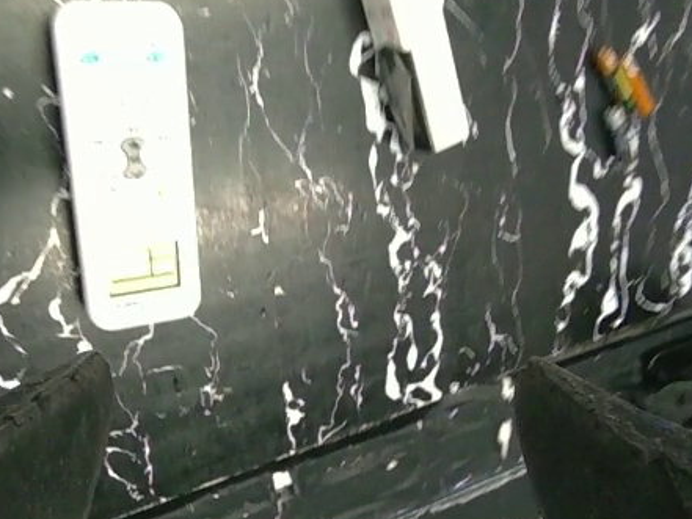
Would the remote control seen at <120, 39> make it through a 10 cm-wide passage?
Yep
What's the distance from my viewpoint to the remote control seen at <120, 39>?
Approximately 10.2 in
